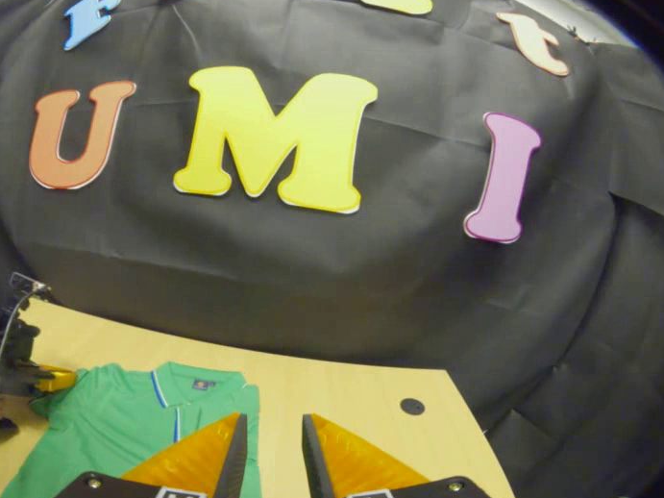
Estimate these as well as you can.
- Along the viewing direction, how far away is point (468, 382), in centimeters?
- Somewhere near 67.5 centimeters.
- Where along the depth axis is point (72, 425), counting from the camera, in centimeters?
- Approximately 24.6 centimeters.
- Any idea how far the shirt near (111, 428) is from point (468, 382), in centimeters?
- Somewhere around 79.0 centimeters.
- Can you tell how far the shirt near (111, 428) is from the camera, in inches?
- Around 10.7 inches.
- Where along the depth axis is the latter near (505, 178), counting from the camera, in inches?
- It's 21.4 inches away.
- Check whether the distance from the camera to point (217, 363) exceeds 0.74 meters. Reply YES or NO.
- NO
